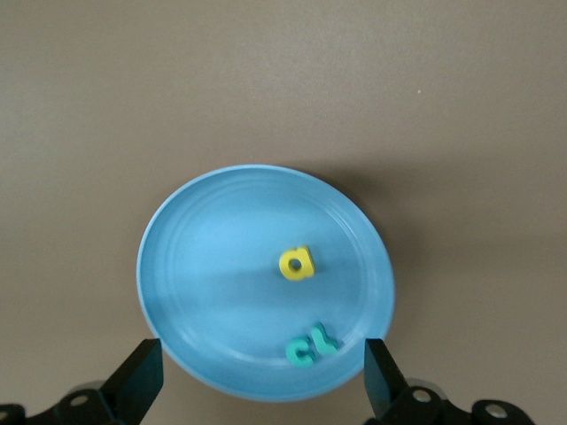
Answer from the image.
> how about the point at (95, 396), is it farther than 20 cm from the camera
No.
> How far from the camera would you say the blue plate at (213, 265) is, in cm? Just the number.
28
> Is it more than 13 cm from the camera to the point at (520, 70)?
Yes.
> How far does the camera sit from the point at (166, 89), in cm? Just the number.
25
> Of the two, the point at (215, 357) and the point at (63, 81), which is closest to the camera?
point at (63, 81)
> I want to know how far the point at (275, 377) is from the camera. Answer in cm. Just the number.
29
